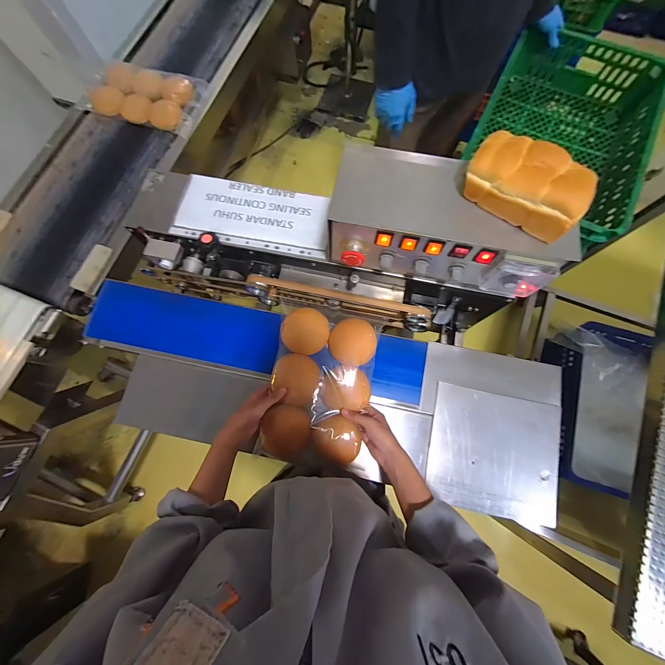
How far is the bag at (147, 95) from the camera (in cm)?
93.5
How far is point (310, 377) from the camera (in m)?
0.56
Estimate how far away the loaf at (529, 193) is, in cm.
38.5
